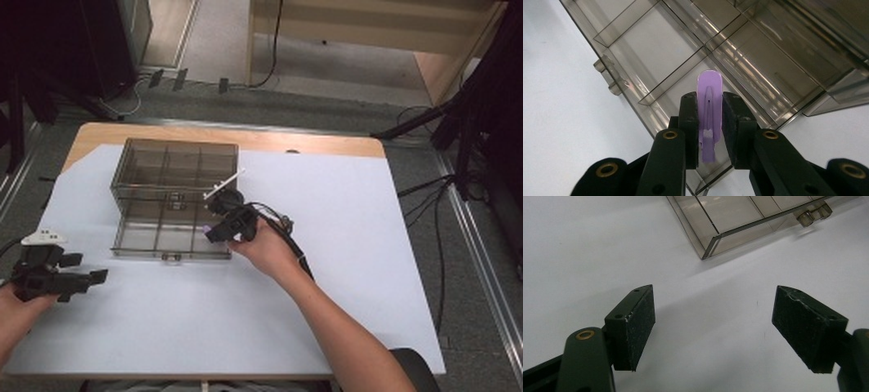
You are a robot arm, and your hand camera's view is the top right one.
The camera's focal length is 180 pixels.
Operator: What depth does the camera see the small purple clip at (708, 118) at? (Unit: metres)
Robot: It's 0.092 metres away.
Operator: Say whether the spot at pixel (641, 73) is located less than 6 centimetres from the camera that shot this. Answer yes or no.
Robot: No.
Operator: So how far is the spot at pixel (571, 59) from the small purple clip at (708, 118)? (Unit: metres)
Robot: Roughly 0.157 metres.
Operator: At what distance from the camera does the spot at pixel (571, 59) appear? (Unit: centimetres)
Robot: 17.0 centimetres or so.
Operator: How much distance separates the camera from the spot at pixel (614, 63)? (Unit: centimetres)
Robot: 15.9 centimetres.
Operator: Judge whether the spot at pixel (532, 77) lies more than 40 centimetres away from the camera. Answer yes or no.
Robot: No.
